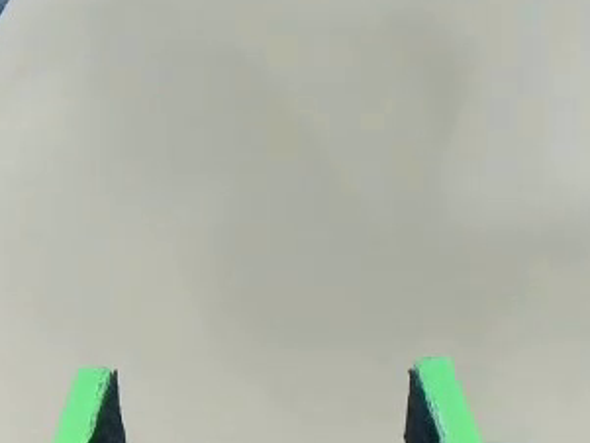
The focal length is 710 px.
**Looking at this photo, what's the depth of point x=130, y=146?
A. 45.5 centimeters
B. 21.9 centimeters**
A. 45.5 centimeters

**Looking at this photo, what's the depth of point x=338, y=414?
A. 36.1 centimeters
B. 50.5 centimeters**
A. 36.1 centimeters

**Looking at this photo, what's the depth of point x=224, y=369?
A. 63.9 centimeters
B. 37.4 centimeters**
B. 37.4 centimeters

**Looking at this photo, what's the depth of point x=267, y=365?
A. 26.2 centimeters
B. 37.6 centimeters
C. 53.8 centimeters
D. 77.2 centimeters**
B. 37.6 centimeters

